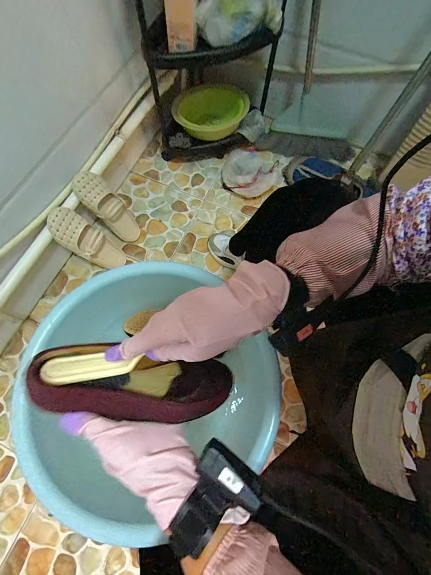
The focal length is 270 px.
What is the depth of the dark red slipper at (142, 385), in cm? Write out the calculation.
Edge pixels: (26, 371), (230, 393)
Physical span across the line of sight ≈ 24.7 cm
Span in pixels = √((230 − 26)² + (393 − 371)²) = 205 px
Depth = focal length × physical span / span in pixels = 270 × 24.7 / 205 = 32.5 cm
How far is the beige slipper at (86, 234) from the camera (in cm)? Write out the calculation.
Edge pixels: (48, 215), (122, 265)
Physical span across the line of sight ≈ 26.1 cm
Span in pixels = √((122 − 48)² + (265 − 215)²) = 89 px
Depth = focal length × physical span / span in pixels = 270 × 26.1 / 89 = 79.2 cm
